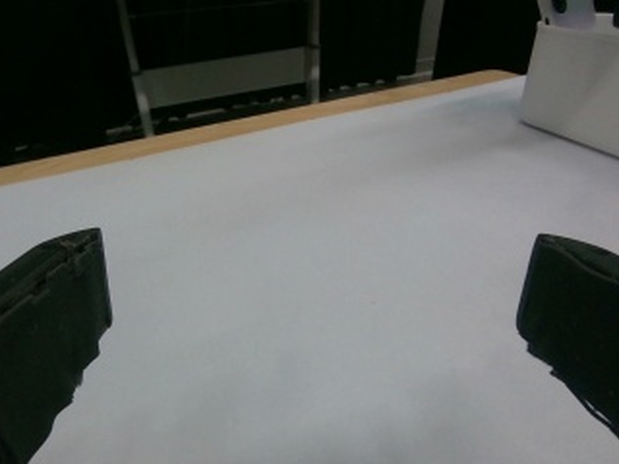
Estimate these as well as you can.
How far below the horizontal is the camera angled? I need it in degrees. 35 deg
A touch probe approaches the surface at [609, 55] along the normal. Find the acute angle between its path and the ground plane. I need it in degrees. 4 deg
